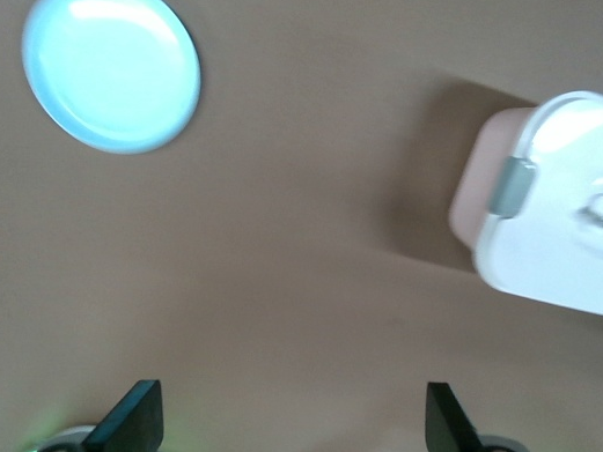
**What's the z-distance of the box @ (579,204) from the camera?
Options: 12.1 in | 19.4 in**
19.4 in

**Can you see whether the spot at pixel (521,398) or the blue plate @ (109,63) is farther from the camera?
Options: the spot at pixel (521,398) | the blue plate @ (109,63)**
the spot at pixel (521,398)

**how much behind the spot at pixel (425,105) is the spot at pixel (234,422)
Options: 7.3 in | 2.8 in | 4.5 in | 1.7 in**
4.5 in

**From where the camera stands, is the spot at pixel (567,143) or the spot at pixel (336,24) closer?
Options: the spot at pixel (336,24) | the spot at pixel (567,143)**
the spot at pixel (567,143)

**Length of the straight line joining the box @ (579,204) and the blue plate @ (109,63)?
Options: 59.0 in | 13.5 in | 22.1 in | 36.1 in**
22.1 in

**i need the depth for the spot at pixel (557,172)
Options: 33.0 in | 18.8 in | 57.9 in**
18.8 in

